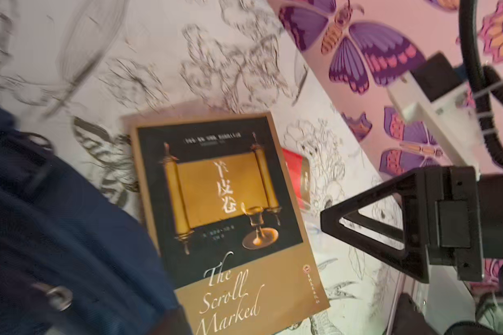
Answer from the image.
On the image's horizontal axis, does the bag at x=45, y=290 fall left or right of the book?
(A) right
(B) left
(B)
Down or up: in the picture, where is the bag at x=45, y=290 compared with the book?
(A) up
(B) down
(B)
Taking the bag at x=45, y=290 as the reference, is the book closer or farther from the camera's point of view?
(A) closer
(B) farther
(B)
